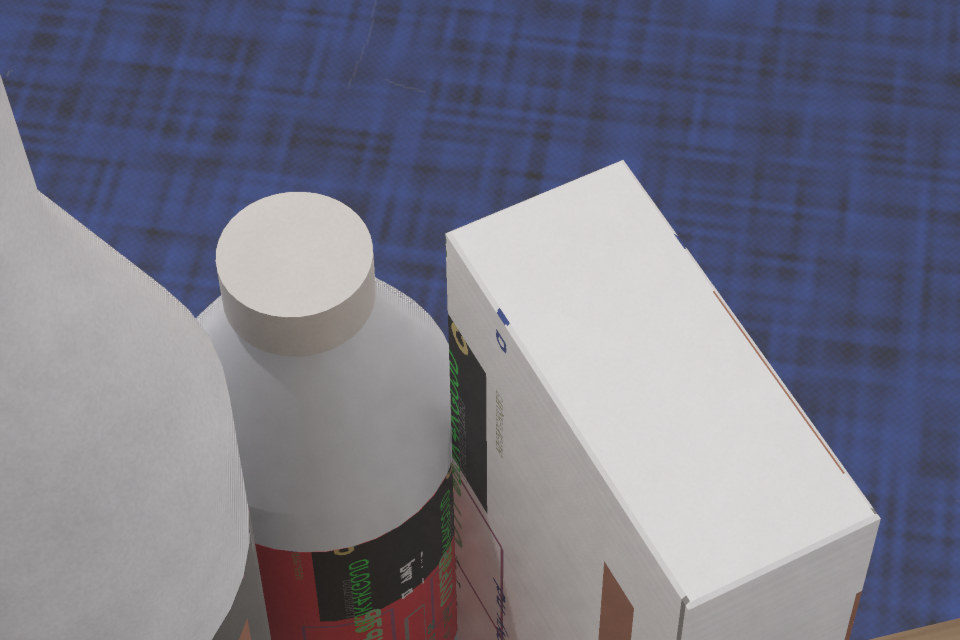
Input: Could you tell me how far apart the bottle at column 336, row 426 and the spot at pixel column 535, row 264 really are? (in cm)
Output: 6.2
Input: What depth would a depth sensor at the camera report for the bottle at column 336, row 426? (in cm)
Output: 46.1
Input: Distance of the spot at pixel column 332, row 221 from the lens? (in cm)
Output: 45.3
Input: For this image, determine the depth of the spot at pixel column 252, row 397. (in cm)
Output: 46.0
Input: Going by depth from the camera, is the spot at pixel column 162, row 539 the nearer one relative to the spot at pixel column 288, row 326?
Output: yes
